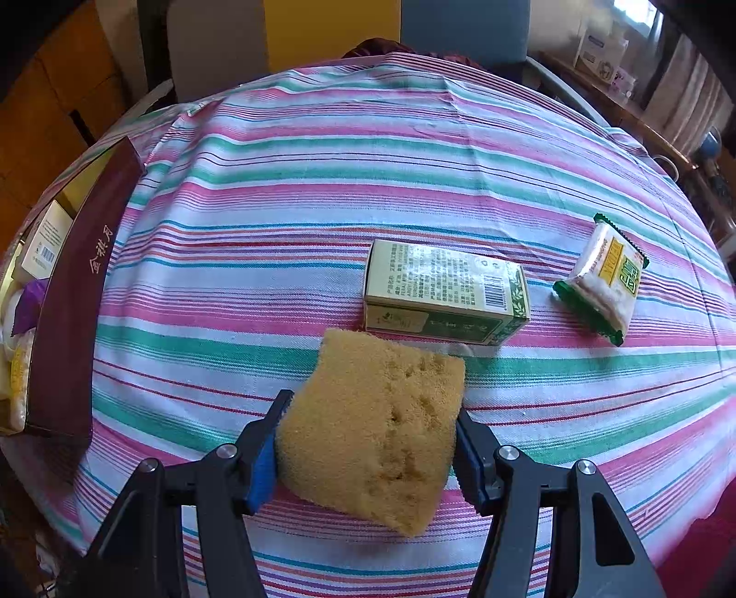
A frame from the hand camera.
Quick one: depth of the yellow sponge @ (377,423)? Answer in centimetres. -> The yellow sponge @ (377,423) lies at roughly 8.6 centimetres from the camera.
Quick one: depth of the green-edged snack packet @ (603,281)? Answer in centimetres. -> The green-edged snack packet @ (603,281) lies at roughly 12.3 centimetres from the camera.
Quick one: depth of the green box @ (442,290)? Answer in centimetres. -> The green box @ (442,290) lies at roughly 10.6 centimetres from the camera.
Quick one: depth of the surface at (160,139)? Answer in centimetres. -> The surface at (160,139) lies at roughly 21.3 centimetres from the camera.
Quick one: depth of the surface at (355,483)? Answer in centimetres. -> The surface at (355,483) lies at roughly 7.7 centimetres from the camera.
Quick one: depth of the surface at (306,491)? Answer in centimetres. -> The surface at (306,491) lies at roughly 7.9 centimetres from the camera.
